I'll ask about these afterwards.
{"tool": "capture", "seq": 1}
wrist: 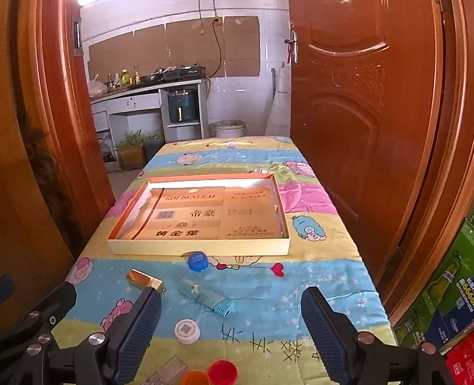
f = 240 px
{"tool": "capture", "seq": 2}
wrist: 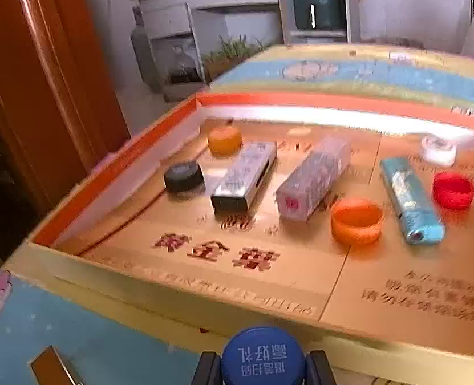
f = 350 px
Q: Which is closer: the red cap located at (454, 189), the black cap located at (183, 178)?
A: The red cap sits closer.
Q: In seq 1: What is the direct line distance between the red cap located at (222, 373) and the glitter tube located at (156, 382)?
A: That's roughly 7.1 cm.
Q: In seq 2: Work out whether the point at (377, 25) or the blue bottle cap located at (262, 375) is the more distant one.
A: I think the point at (377, 25).
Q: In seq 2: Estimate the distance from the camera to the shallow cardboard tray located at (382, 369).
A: Roughly 11.9 cm.
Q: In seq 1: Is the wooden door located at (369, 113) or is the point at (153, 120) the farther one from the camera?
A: The point at (153, 120), it's more distant.
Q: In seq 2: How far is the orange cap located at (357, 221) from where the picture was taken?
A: About 19.6 cm from the camera.
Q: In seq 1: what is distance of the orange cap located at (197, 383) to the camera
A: Its depth is about 18.0 cm.
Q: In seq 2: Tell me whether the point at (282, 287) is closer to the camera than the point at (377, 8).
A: yes
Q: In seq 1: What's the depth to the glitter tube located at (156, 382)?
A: Somewhere near 16.9 cm.
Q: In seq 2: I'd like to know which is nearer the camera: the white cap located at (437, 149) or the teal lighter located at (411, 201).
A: Going with the teal lighter.
